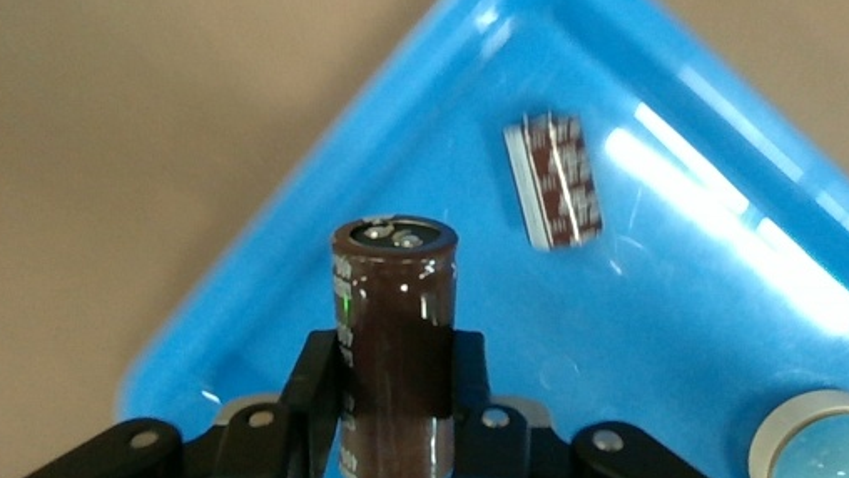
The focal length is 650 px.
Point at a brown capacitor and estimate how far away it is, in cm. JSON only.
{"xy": [393, 264], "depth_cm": 14.0}
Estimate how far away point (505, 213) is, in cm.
26.4
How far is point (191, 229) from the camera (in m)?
0.269
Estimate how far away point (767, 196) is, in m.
0.255
